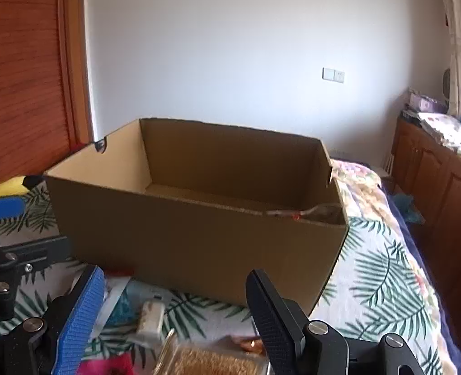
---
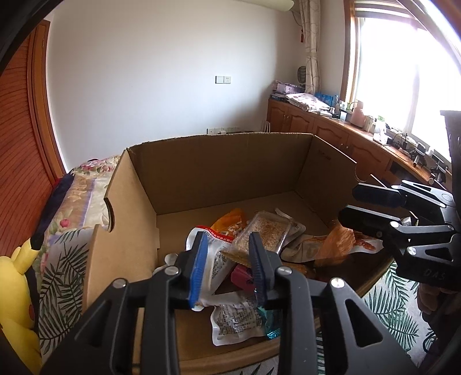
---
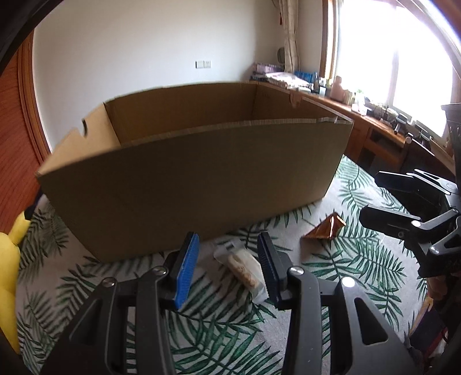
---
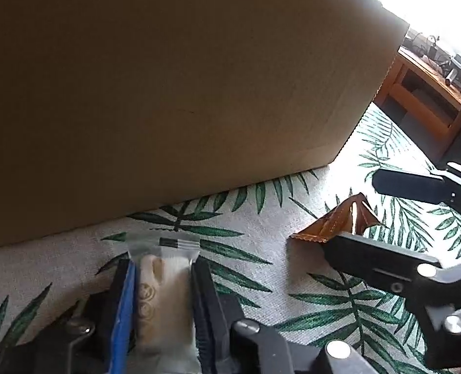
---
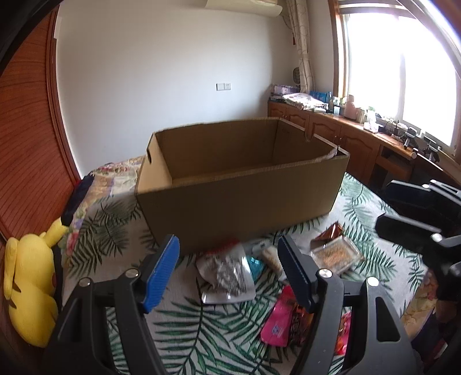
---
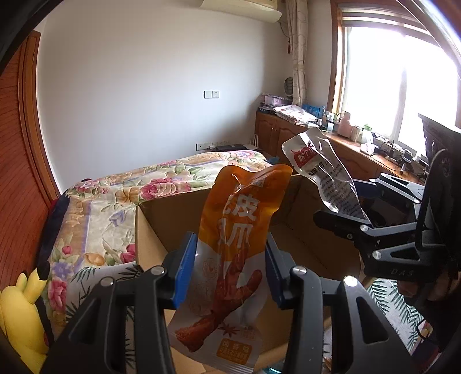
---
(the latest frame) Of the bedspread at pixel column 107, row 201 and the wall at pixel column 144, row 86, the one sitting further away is the wall.
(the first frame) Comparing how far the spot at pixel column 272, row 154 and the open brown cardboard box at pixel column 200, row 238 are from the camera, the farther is the spot at pixel column 272, row 154.
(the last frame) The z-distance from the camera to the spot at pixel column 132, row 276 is 245 millimetres.
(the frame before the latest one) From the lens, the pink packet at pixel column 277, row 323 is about 152 millimetres away.
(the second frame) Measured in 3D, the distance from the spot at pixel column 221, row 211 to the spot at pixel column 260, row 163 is 99 millimetres.
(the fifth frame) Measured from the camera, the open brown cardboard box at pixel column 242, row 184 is 189 millimetres away.
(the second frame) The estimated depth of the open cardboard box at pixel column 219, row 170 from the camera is 260 millimetres.
